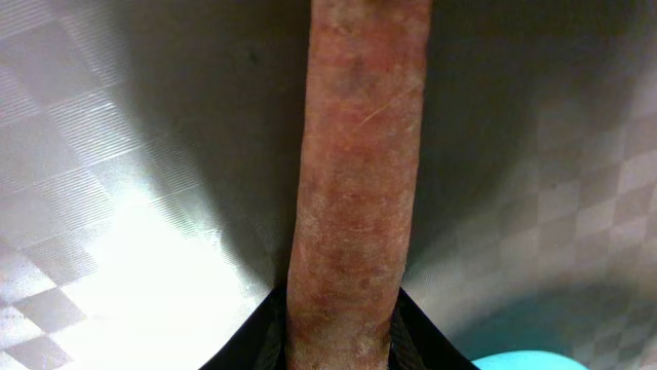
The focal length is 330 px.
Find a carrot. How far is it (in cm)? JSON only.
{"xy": [368, 32], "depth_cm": 5.6}
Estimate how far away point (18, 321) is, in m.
0.08
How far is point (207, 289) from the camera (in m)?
0.09
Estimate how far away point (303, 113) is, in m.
0.07
